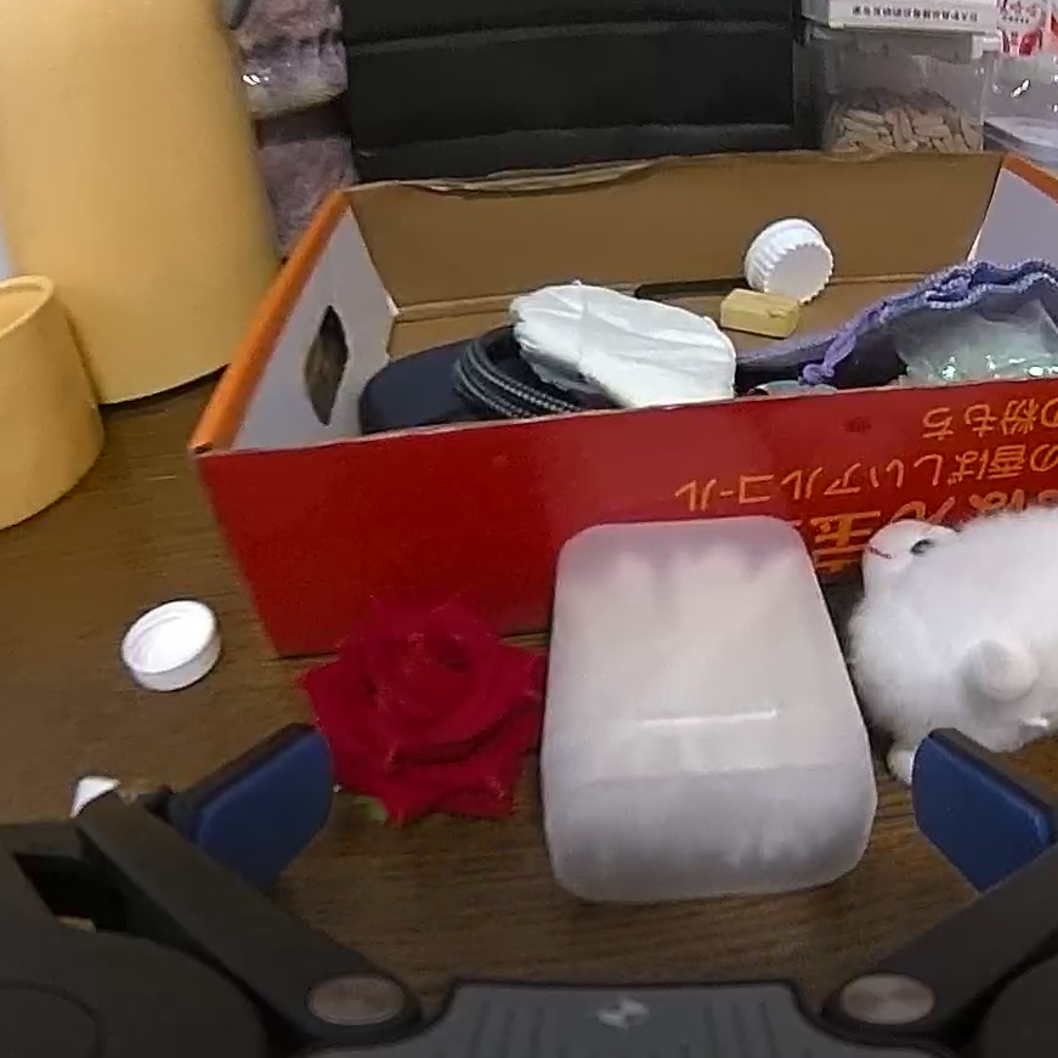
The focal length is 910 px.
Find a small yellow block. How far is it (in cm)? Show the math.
Location: (761, 312)
Opposite edges: (719, 306), (800, 323)
Size in pixels = √((800 - 719)² + (323 - 306)²) = 83 px
Actual size ≈ 3.6 cm
Distance = focal length · actual size / size in pixels = 910 · 3.6 / 83 = 39.5 cm
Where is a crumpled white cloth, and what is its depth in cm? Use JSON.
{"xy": [624, 345], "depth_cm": 27.9}
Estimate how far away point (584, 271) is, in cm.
41.6
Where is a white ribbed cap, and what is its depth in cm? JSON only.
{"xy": [788, 260], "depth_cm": 38.8}
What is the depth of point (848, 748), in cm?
17.2
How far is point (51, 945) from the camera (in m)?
0.058
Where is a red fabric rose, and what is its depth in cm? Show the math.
Location: (424, 709)
Opposite edges: (420, 608), (424, 817)
Size in pixels = √((424 - 420)² + (817 - 608)²) = 209 px
Actual size ≈ 4.8 cm
Distance = focal length · actual size / size in pixels = 910 · 4.8 / 209 = 20.9 cm
